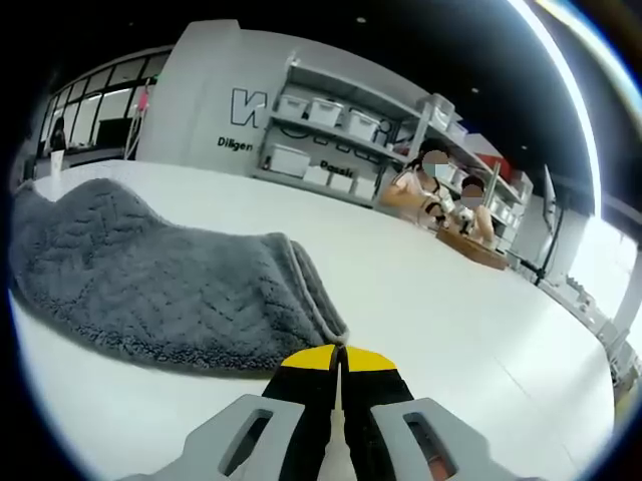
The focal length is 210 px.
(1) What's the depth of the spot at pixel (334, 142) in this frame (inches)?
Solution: 92.5 inches
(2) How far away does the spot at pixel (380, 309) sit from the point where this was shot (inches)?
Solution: 8.3 inches
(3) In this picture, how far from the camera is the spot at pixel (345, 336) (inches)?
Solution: 5.3 inches
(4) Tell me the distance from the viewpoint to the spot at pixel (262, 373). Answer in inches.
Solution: 4.0 inches
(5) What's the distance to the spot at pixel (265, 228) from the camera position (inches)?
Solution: 12.4 inches
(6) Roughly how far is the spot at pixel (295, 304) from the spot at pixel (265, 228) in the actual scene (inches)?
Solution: 8.1 inches
